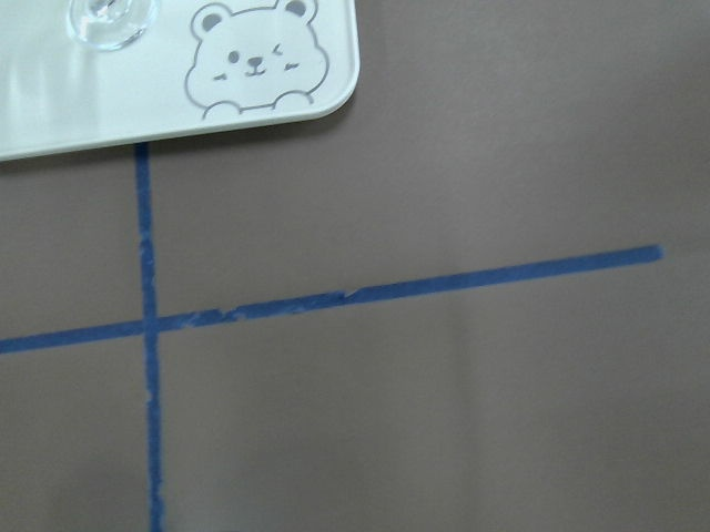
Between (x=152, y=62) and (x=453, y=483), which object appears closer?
(x=453, y=483)

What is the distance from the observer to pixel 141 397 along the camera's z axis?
0.331m

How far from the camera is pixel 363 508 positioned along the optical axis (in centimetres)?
30.5

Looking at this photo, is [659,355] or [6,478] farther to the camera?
[6,478]

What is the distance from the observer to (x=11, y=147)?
1.216 ft

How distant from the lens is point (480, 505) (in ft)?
0.978

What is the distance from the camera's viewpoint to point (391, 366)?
1.042 ft

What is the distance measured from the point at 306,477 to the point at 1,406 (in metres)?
0.211

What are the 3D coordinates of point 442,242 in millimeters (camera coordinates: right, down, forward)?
(55, -14, 328)

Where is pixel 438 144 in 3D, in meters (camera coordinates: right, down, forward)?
(0.055, -0.079, 0.340)

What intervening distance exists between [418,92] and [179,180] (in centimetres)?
17.5

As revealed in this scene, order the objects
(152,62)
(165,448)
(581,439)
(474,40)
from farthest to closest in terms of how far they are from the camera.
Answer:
1. (152,62)
2. (474,40)
3. (165,448)
4. (581,439)

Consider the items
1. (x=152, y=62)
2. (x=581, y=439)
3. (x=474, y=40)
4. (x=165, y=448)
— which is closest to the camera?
(x=581, y=439)

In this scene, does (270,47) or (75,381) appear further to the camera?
(270,47)

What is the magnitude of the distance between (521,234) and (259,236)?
170mm

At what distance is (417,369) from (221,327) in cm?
12.9

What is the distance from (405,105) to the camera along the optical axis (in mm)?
348

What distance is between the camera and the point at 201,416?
12.79 inches

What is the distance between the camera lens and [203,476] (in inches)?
12.53

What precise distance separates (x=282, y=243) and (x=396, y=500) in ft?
0.571

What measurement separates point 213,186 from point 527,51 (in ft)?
0.759

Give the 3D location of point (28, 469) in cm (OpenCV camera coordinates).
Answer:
(-21.3, 13.3, 33.1)

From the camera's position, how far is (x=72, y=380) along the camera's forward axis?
0.338 meters
